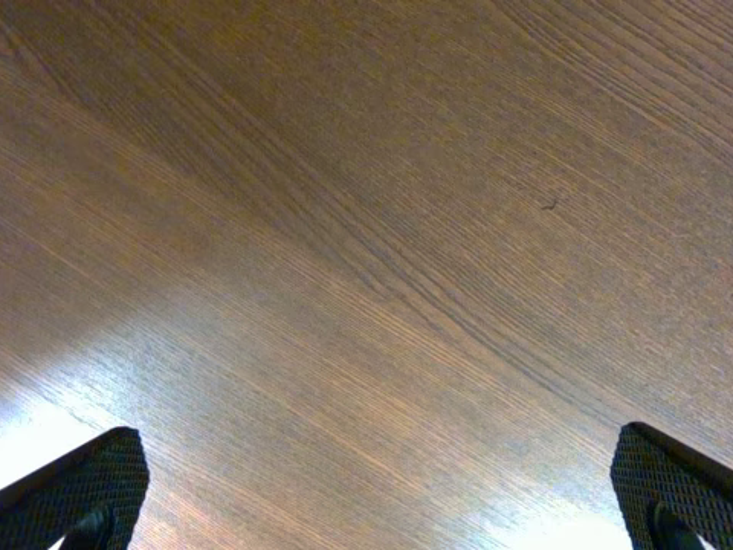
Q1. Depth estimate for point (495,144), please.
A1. Somewhere near 293 mm.

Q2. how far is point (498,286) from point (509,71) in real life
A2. approx 127 mm

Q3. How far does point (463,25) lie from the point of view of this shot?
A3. Roughly 285 mm from the viewpoint.

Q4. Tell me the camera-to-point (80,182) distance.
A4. 338 mm.

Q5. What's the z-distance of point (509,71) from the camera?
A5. Around 285 mm.

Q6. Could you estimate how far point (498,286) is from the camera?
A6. Around 306 mm.

